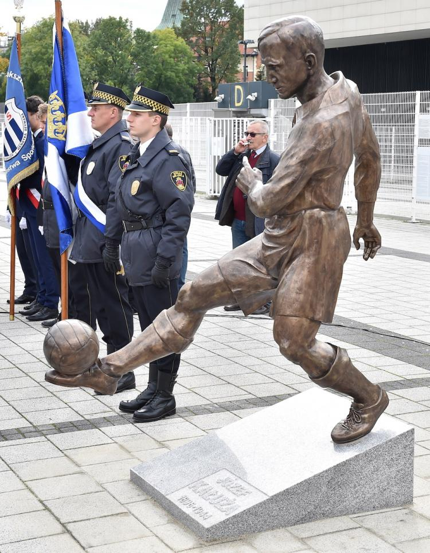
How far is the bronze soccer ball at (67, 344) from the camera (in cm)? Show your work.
Endpoints: (71, 318), (71, 375)
Actual size ≈ 25.9 cm
Size in pixels = 375 − 318 = 57 px
Focal length ≈ 810 px
Depth = focal length × actual size / size in pixels = 810 × 25.9 / 57 = 368.1 cm
